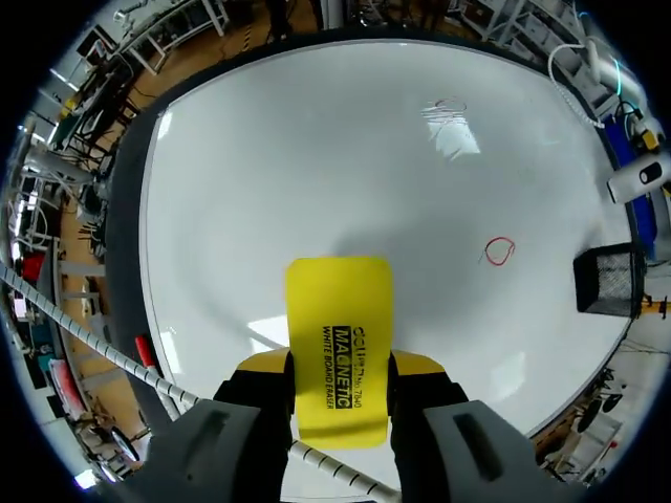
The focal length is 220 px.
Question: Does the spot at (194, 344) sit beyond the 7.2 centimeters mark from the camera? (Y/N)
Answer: Y

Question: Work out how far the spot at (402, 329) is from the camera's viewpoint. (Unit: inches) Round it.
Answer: 6 inches

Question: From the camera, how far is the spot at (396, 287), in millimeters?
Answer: 163 millimeters

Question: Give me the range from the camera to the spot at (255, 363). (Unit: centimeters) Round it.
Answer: 8 centimeters

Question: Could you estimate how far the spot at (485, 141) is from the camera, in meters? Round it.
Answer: 0.17 meters

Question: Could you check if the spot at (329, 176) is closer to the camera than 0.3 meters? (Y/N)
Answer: Y

